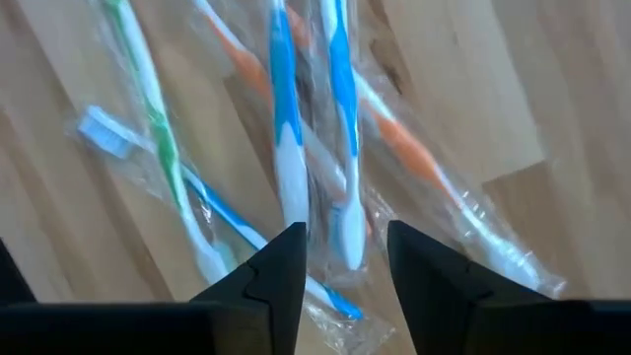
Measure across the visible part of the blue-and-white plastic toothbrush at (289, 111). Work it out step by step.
True span: about 1.2 cm
Edges: (274, 113), (299, 110)
Span in the image = sqrt((299 - 274)^2 + (113 - 110)^2) = 25 px
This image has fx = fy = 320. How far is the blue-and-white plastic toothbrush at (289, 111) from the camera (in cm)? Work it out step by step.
Distance = focal length * true span / span in the image = 320 * 1.2 / 25 = 15.4 cm
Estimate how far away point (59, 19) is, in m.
0.173
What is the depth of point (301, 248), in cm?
8.6
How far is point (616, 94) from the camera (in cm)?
14.3
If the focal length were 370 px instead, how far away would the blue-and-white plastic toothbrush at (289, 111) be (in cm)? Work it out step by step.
Distance = focal length * true span / span in the image = 370 * 1.2 / 25 = 17.8 cm
